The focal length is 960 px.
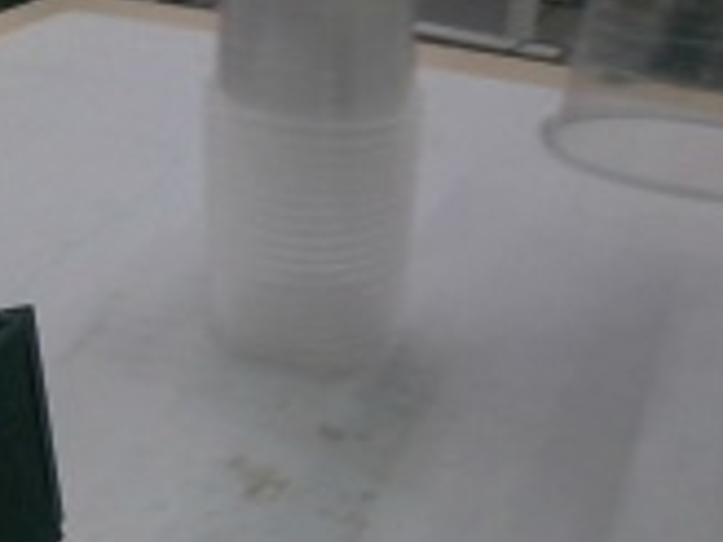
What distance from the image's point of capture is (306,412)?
1.034ft

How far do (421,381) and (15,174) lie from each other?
253mm

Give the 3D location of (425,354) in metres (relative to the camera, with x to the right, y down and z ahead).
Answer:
(0.024, 0.031, 0.352)

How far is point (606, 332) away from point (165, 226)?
199mm

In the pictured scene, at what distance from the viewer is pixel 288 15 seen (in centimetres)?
28.0

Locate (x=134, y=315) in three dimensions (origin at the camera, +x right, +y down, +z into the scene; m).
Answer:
(-0.085, 0.017, 0.364)

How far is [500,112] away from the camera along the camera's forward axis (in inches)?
24.39

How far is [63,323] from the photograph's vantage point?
356 mm

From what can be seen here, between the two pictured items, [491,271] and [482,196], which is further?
[482,196]

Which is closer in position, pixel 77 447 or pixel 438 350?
pixel 77 447

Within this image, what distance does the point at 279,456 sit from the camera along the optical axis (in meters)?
0.295

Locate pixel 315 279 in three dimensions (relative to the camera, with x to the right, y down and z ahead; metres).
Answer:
(-0.015, 0.003, 0.314)

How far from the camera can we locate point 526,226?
1.523 ft

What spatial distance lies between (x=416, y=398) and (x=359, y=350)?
0.086 ft

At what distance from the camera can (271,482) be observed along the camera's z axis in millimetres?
283

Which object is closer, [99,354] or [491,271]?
[99,354]

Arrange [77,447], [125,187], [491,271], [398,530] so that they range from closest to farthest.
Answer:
1. [398,530]
2. [77,447]
3. [491,271]
4. [125,187]

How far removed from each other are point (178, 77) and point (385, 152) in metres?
0.368

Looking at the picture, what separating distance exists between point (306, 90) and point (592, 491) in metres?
0.149

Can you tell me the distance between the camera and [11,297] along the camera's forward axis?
37.1cm

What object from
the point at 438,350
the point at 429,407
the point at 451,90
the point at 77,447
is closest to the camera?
the point at 77,447

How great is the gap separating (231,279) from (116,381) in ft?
0.169

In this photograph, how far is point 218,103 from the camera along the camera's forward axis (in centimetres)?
29.7
